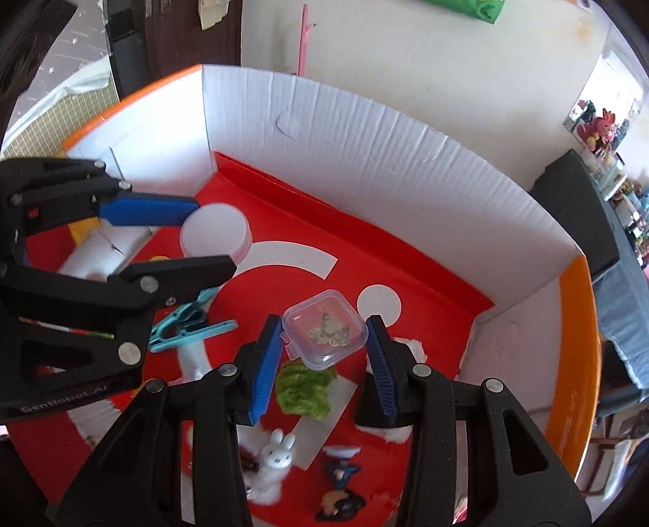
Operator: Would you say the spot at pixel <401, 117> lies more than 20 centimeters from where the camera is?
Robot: no
